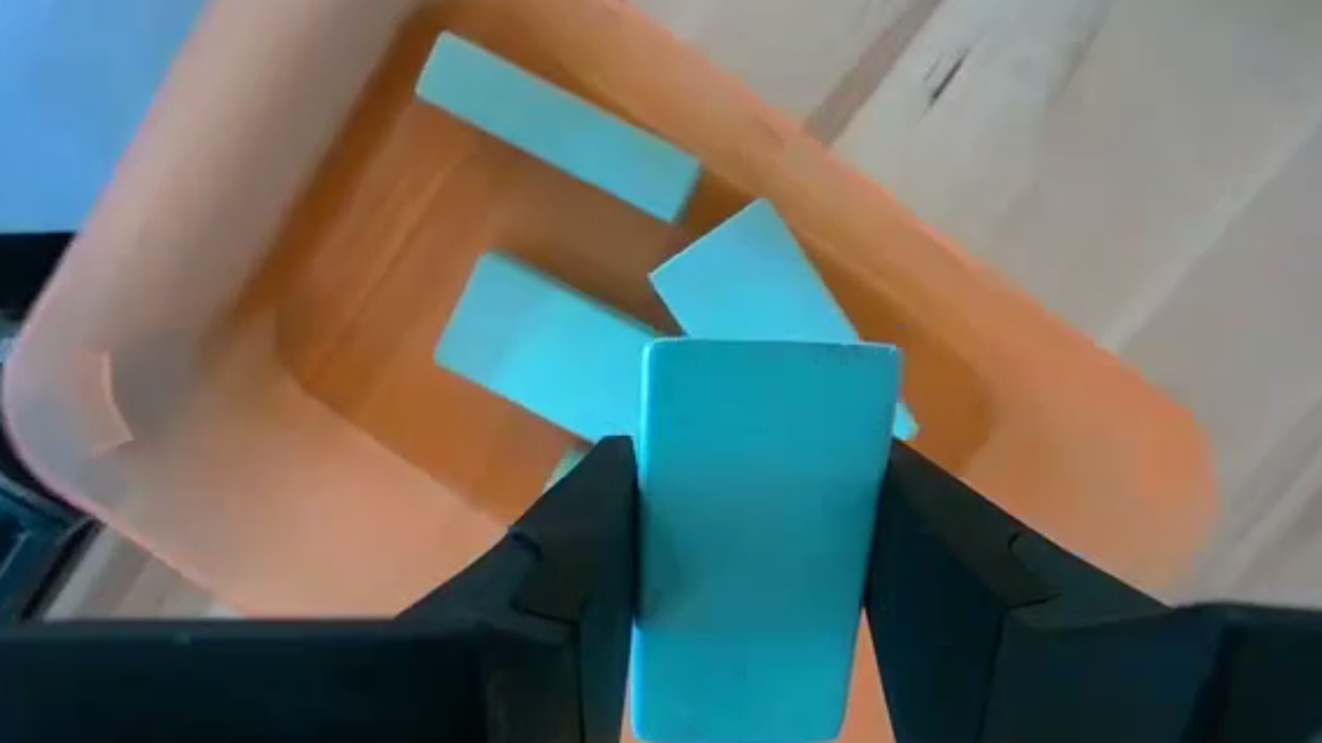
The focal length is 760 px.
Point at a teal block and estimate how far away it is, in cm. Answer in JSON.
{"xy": [482, 89], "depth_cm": 15.5}
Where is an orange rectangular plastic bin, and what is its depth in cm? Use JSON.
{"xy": [240, 415], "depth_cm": 18.0}
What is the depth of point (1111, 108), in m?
0.179
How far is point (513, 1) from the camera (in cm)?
17.1
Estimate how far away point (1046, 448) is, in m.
0.192
